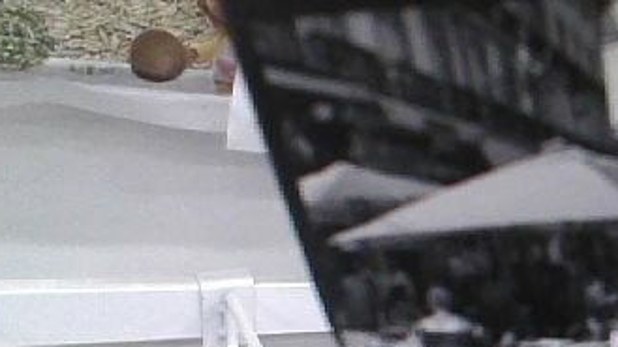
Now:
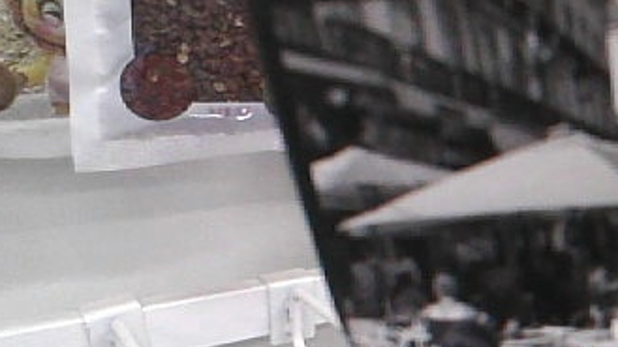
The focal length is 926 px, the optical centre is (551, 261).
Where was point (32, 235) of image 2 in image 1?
[167, 199]
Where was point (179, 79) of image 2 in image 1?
hidden
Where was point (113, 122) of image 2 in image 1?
hidden
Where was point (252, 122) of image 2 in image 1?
hidden
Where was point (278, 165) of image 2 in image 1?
hidden
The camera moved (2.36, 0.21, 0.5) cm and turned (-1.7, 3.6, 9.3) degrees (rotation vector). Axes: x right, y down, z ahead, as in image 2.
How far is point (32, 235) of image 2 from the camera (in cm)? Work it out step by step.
Same point in image 1: (167, 199)
Lens distortion: too large to triangulate
Estimated depth ≈ 45.0 cm
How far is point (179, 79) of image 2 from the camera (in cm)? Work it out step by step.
Same point in image 1: hidden, so can't triangulate
Estimated depth ≈ 37.7 cm
